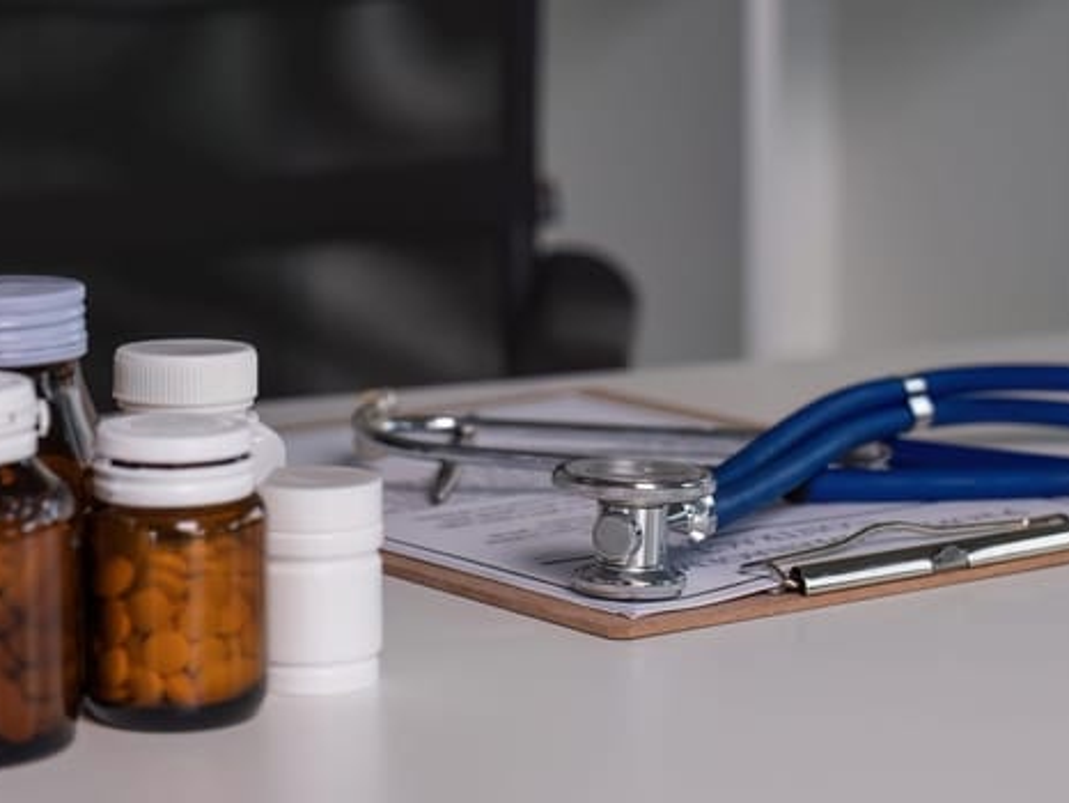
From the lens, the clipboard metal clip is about 1.047 m away.
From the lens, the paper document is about 1.094 m away.
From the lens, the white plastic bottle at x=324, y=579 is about 0.913 m away.
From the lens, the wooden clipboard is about 1.011 m away.
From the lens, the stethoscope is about 1.178 m away.
